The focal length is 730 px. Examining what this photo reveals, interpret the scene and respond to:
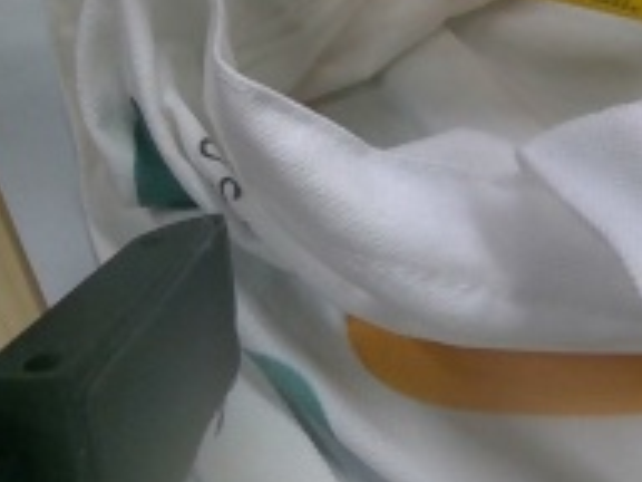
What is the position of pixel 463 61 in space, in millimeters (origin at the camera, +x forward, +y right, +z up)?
(244, 49, 62)

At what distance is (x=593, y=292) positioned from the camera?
129 mm

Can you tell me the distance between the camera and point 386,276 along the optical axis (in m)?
0.144

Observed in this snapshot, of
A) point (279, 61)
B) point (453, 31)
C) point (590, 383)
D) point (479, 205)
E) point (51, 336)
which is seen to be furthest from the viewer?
point (453, 31)

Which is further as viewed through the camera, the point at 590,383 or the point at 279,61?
the point at 279,61

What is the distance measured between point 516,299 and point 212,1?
11.1cm

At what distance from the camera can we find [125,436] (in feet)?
0.240

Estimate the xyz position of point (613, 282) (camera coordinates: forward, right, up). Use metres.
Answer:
(0.126, 0.053, -0.008)

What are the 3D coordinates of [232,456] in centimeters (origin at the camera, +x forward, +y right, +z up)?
(17.1, -1.8, -4.8)

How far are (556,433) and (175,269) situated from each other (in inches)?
4.15

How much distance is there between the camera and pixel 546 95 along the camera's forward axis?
22.9 centimetres

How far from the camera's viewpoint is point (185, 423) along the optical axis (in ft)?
0.284

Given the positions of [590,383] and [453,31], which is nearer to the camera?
[590,383]

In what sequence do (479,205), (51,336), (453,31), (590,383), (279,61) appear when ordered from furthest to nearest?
(453,31) → (279,61) → (590,383) → (479,205) → (51,336)

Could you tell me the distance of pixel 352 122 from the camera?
23.6cm

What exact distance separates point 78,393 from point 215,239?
31 mm

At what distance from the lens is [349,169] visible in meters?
0.145

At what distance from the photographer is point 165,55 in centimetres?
19.4

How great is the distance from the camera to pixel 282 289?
197mm

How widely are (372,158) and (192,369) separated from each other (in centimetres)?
7.2

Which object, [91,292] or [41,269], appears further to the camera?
[41,269]

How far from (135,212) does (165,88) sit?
41mm
